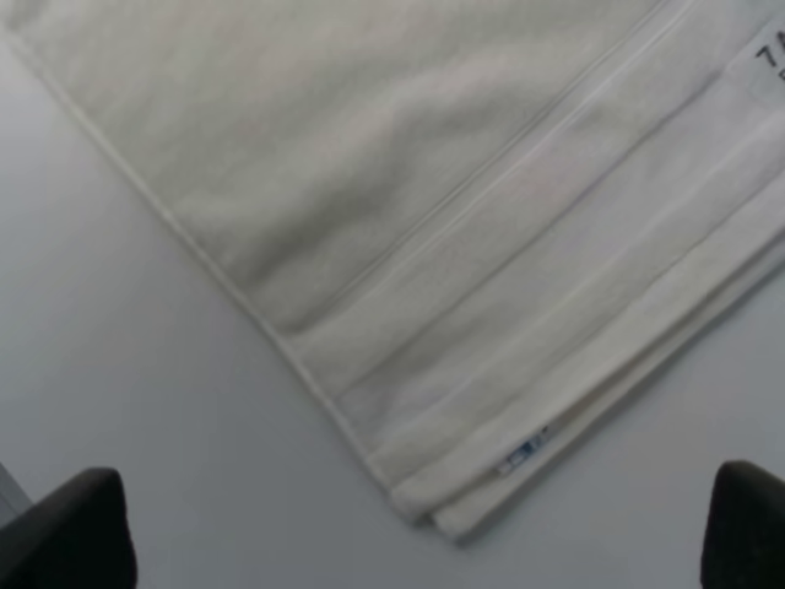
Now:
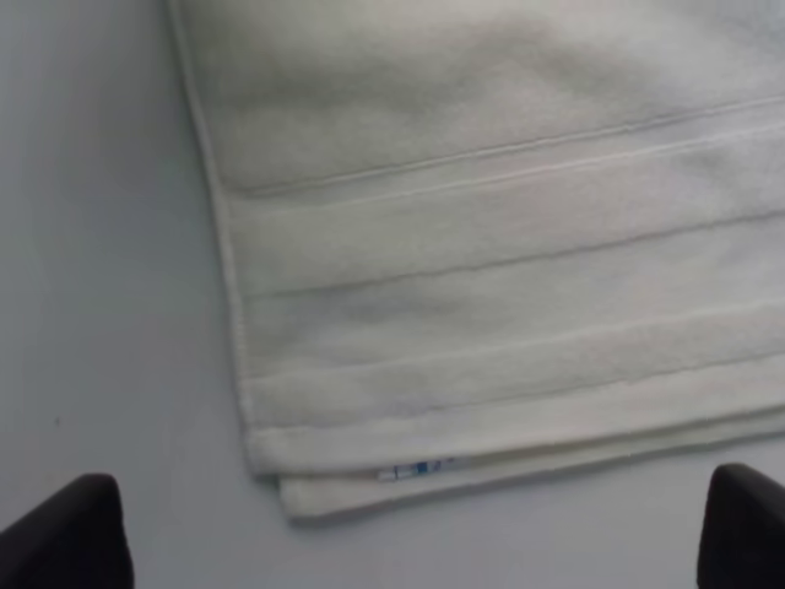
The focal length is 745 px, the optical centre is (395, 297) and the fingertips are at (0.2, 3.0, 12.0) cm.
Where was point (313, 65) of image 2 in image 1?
[294, 222]
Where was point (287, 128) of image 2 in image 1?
[299, 271]
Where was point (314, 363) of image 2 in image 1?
[408, 417]
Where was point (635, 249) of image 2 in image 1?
[582, 206]
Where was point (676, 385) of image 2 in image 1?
[674, 280]
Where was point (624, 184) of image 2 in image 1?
[546, 169]
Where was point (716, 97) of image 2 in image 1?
[571, 73]
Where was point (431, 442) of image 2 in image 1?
[522, 425]
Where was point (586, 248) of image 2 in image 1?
[547, 226]
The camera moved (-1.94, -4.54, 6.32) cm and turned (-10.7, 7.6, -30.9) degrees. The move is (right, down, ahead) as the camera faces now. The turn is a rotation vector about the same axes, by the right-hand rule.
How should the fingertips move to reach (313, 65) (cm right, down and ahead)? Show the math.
In image 1: (294, 222)
Lens distortion: small
With the camera's turn undone = (294, 222) rotated by (10.7, -7.6, 30.9) degrees = (284, 8)
Parallax in y = 8 - 65 = -57 px
Pixels from centre = 8 - 297 = -289 px
Depth = (focal length · move down - pixels from centre · move ahead) / parallax = (745 · (-4.54) - (-289) · 6.32) / (-57) = (-3382.3 - (-1826.48)) / (-57) = -1555.82 / (-57) = 27.3 cm
Right of the camera = (x - centre x) · depth / focal length = (313 - 395) · 27.3 / 745 = -3.0 cm
Down from the camera = (y - centre y) · depth / focal length = (65 - 297) · 27.3 / 745 = -8.5 cm
Offset = (right, down, depth) - fingertips = (-3.0, -8.5, 27.3) - (0.2, 3.0, 12.0) = (-3.2, -11.5, 15.3) cm
If I closed now, would that point be between the fingertips? no
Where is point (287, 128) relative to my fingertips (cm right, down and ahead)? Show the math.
In image 1: (299, 271)
Lens distortion: small
With the camera's turn undone = (299, 271) rotated by (10.7, -7.6, 30.9) degrees = (263, 58)
Parallax in y = 58 - 128 = -70 px
Pixels from centre = 58 - 297 = -239 px
Depth = (focal length · move down - pixels from centre · move ahead) / parallax = (745 · (-4.54) - (-239) · 6.32) / (-70) = (-3382.3 - (-1510.48)) / (-70) = -1871.82 / (-70) = 26.7 cm
Right of the camera = (x - centre x) · depth / focal length = (287 - 395) · 26.7 / 745 = -3.9 cm
Down from the camera = (y - centre y) · depth / focal length = (128 - 297) · 26.7 / 745 = -6.1 cm
Offset = (right, down, depth) - fingertips = (-3.9, -6.1, 26.7) - (0.2, 3.0, 12.0) = (-4.1, -9.1, 14.7) cm
If I closed now, would that point be between the fingertips? no
